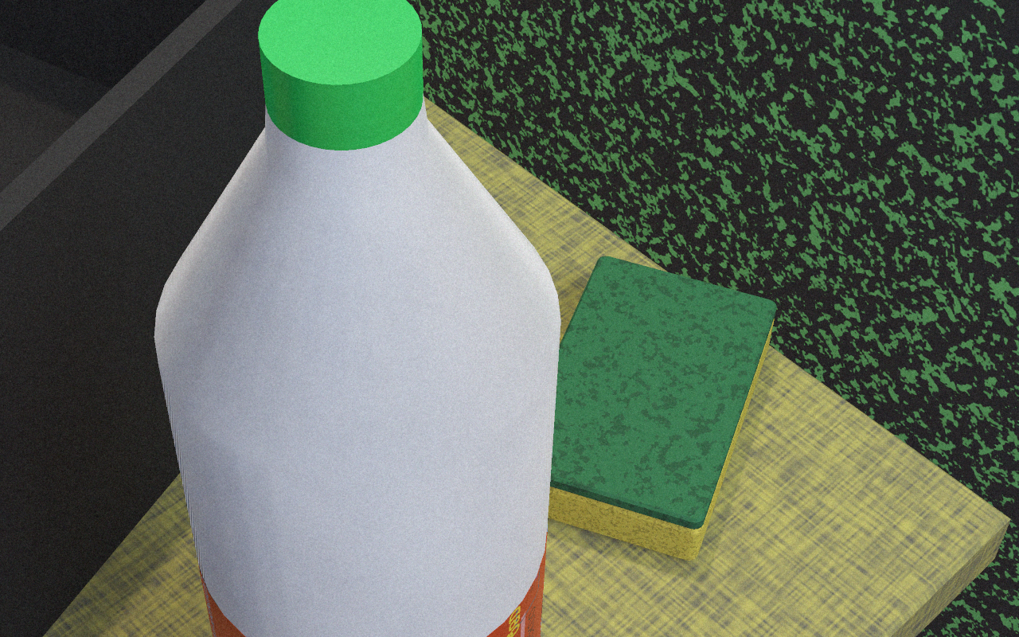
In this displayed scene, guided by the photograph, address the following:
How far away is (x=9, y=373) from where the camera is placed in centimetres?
50.9

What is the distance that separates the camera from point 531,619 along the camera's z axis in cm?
43.6

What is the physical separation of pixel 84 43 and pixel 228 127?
21.6cm

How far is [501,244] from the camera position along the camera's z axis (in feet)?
1.173

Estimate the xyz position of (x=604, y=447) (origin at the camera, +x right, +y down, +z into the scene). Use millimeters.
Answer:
(34, 46, 613)

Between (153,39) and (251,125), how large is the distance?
16.9 centimetres

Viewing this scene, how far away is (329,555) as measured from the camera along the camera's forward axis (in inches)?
14.51

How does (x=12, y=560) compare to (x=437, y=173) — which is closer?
(x=437, y=173)

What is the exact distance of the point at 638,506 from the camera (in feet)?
1.963

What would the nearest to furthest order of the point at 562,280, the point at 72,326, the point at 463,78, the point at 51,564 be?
1. the point at 72,326
2. the point at 51,564
3. the point at 562,280
4. the point at 463,78

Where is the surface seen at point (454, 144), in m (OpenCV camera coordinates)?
(-0.024, -0.076, 0.755)

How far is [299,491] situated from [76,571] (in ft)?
0.872

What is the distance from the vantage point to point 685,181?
88.5cm

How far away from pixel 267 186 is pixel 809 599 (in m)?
0.334

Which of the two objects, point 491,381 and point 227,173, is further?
point 227,173

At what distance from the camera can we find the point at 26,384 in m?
0.520

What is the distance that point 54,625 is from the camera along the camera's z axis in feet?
1.938
